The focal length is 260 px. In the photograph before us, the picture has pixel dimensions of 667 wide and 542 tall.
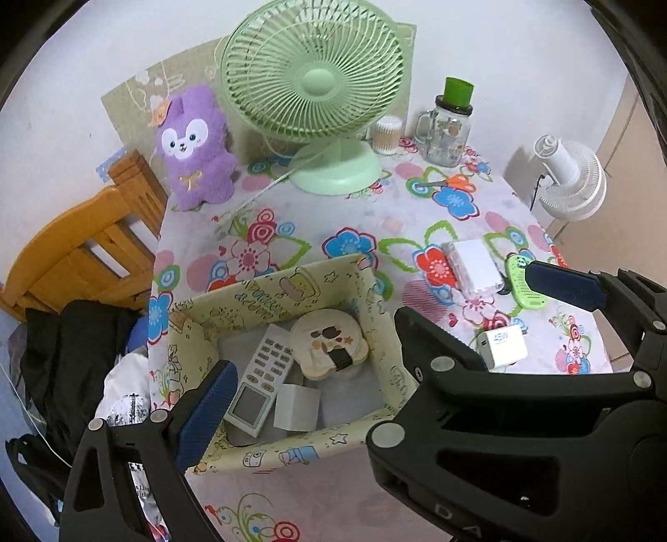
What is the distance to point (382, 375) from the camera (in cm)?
22.3

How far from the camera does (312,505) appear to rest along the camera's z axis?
0.673 feet

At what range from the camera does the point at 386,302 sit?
1.029 feet

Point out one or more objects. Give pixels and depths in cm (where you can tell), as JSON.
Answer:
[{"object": "white charger", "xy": [502, 346], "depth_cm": 25.2}, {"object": "wooden chair", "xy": [83, 259]}, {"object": "round cream case", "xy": [329, 344], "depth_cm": 25.0}, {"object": "white fan", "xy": [571, 184]}, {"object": "white remote", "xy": [260, 382], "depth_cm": 24.7}, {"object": "cream cartoon-print box", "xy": [266, 288], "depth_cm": 23.0}]

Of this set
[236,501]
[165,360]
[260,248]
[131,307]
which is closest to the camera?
[236,501]

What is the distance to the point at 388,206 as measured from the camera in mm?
393

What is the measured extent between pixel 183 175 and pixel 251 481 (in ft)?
1.507

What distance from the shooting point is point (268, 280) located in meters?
0.224

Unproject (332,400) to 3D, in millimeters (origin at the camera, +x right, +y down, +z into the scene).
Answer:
(-4, 115, 254)

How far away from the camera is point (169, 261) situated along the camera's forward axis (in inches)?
14.24

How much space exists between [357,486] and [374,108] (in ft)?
1.436

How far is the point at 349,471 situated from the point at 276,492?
87 millimetres

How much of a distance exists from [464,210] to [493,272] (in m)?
0.146

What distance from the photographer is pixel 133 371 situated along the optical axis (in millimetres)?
423

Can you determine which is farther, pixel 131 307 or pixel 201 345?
pixel 131 307

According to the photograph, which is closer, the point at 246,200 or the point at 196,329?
the point at 196,329

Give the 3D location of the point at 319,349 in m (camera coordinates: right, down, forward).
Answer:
(-0.016, 0.057, 0.246)

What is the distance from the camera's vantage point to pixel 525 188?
2.578 feet
